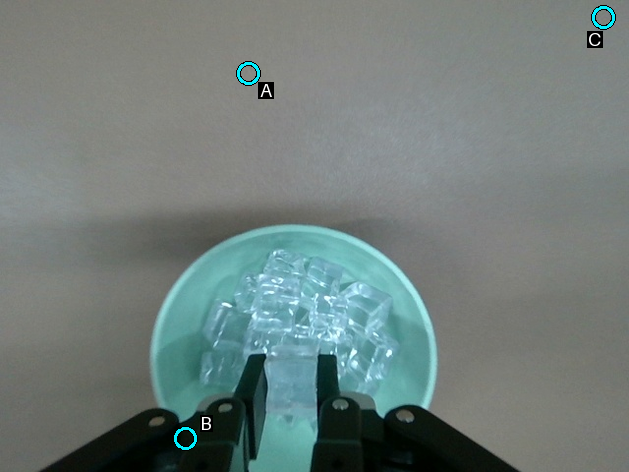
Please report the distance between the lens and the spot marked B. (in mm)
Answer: The camera is 109 millimetres from the spot marked B.
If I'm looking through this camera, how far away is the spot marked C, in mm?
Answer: That's 212 millimetres.
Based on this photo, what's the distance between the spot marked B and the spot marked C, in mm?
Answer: approx 288 millimetres
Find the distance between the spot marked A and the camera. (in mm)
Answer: Maybe 216 millimetres.
